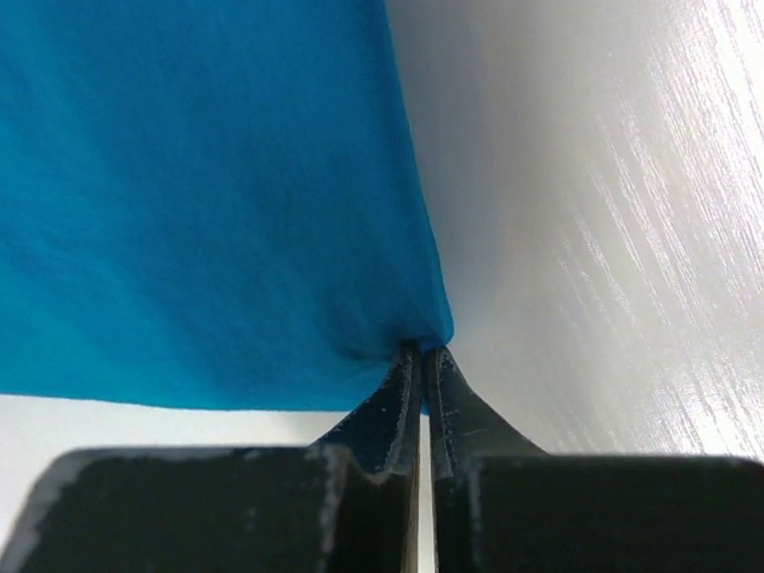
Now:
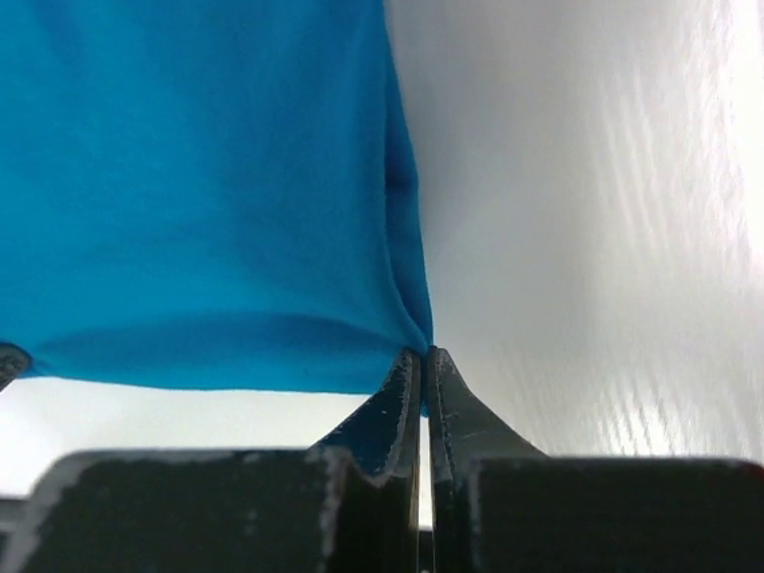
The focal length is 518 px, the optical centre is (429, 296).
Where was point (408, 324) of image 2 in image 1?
moved
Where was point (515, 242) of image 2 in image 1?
hidden
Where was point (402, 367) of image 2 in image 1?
on the gripper
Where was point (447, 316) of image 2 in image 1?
hidden
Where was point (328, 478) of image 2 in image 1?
on the gripper
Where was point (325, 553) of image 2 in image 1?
on the gripper
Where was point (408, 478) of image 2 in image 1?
on the gripper
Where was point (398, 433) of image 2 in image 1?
on the gripper
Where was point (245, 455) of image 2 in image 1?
on the gripper
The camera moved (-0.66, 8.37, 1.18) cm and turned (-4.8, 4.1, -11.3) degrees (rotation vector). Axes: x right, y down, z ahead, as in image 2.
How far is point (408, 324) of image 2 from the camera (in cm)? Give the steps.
Match in image 1: it moved, so can't triangulate
Depth ≈ 14.8 cm
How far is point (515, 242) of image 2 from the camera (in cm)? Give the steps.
Match in image 1: hidden, so can't triangulate
Depth ≈ 17.1 cm
